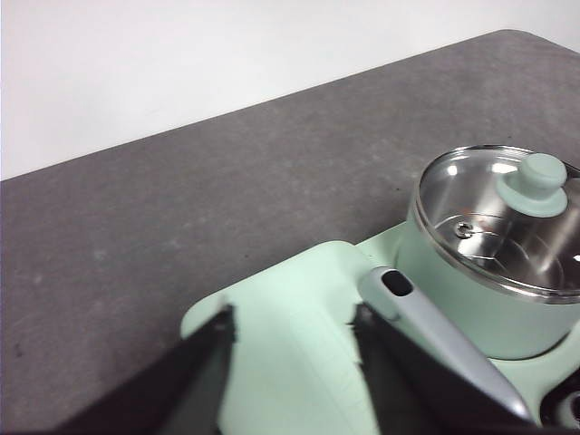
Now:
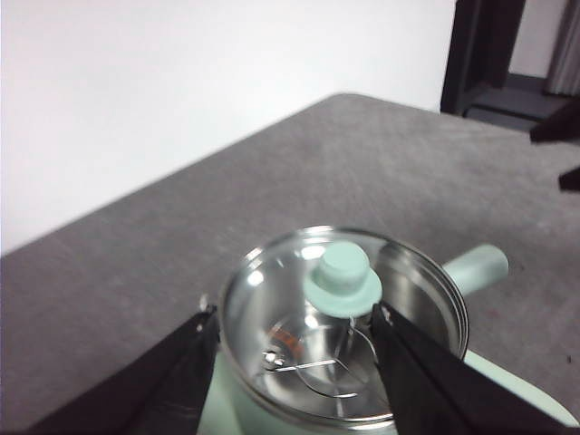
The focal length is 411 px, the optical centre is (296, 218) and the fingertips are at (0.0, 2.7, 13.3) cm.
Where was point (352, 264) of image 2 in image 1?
[552, 173]
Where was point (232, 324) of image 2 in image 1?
[422, 198]
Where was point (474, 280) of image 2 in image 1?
out of view
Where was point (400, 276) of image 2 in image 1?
[574, 209]
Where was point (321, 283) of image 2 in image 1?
[513, 185]
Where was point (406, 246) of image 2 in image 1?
out of view
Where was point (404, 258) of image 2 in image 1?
out of view
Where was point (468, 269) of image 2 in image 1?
out of view
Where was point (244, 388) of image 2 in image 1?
[431, 242]
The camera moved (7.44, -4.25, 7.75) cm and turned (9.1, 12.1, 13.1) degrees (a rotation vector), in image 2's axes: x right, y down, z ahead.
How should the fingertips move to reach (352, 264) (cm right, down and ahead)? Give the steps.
Same point in image 1: (552, 173)
Lens distortion: small
With the camera's turn undone = (552, 173) rotated by (-9.1, -12.1, -13.1) degrees = (435, 198)
Parallax in x = 435 - 352 = 83 px
Pixels from centre = 435 - 296 = 139 px
Depth = (focal length × move right - pixels from centre × move ahead) / parallax = (411 × 7.44 - 139 × 7.75) / 83 = (3057.84 - 1077.25) / 83 = 1980.59 / 83 = 23.9 cm
Right of the camera = (x - centre x) × depth / focal length = (352 - 296) × 23.9 / 411 = 3.3 cm
Down from the camera = (y - centre y) × depth / focal length = (264 - 218) × 23.9 / 411 = 2.7 cm
From the fingertips = (right, down, depth) - fingertips = (3.3, 2.7, 23.9) - (0.0, 2.7, 13.3) = (3.3, 0.0, 10.6) cm
Between the fingers? no
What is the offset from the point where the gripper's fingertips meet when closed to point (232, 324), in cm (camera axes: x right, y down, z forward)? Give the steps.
Same point in image 1: (422, 198)
Lens distortion: small
With the camera's turn undone = (422, 198) rotated by (-9.1, -12.1, -13.1) degrees = (332, 245)
Parallax in x = 332 - 232 = 100 px
Pixels from centre = 332 - 296 = 36 px
Depth = (focal length × move right - pixels from centre × move ahead) / parallax = (411 × 7.44 - 36 × 7.75) / 100 = (3057.84 - 279) / 100 = 2778.84 / 100 = 27.8 cm
Right of the camera = (x - centre x) × depth / focal length = (232 - 296) × 27.8 / 411 = -4.3 cm
Down from the camera = (y - centre y) × depth / focal length = (324 - 218) × 27.8 / 411 = 7.2 cm
From the fingertips = (right, down, depth) - fingertips = (-4.3, 7.2, 27.8) - (0.0, 2.7, 13.3) = (-4.3, 4.5, 14.5) cm
Between the fingers? no
